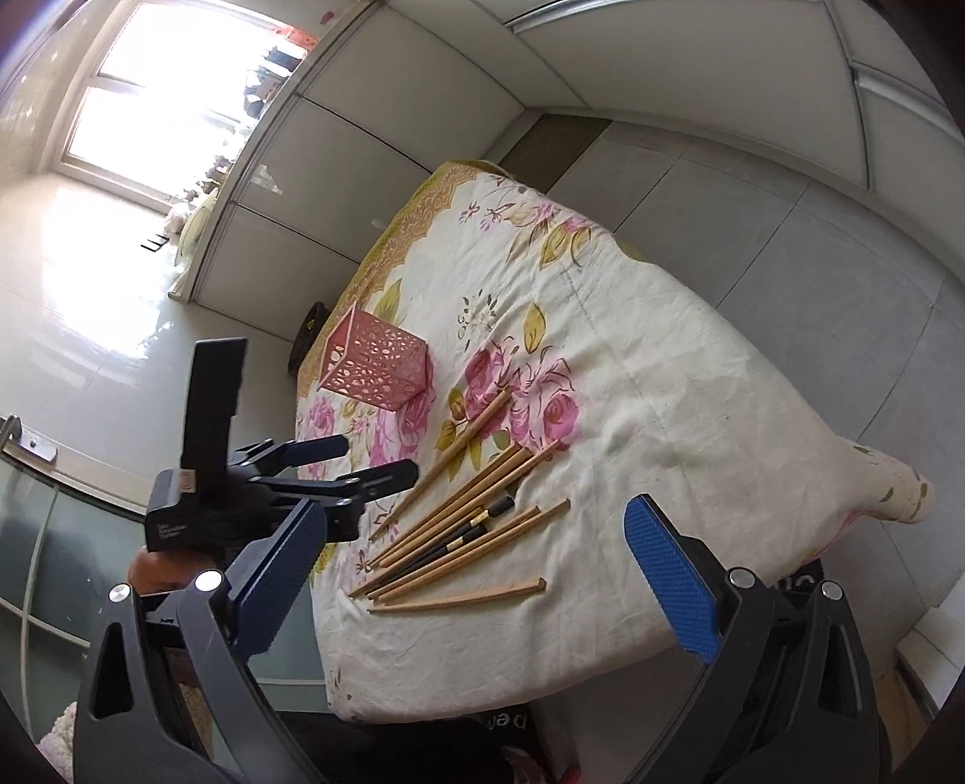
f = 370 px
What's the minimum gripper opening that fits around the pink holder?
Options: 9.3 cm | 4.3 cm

9.3 cm

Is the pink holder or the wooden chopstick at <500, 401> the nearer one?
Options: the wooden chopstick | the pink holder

the wooden chopstick

